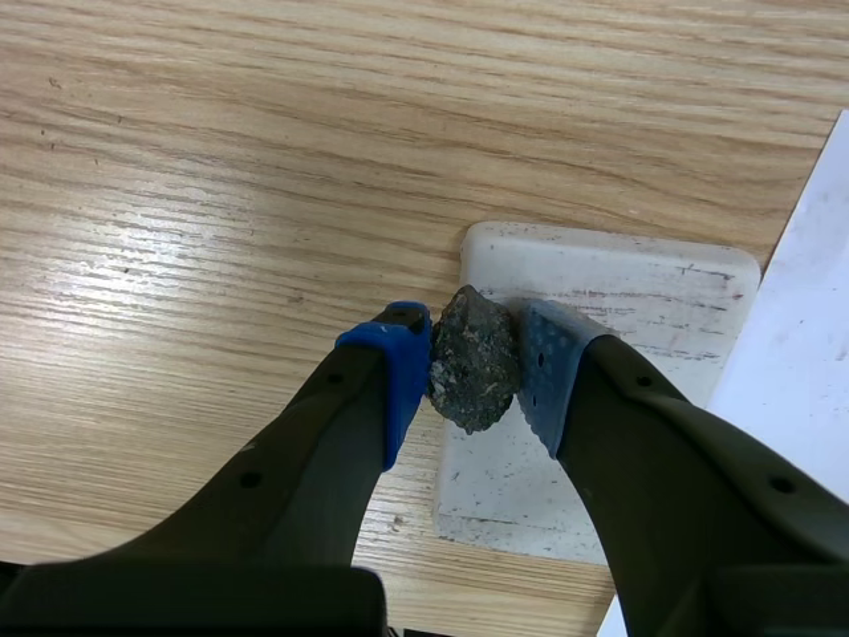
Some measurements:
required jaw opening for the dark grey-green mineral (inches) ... 1.0
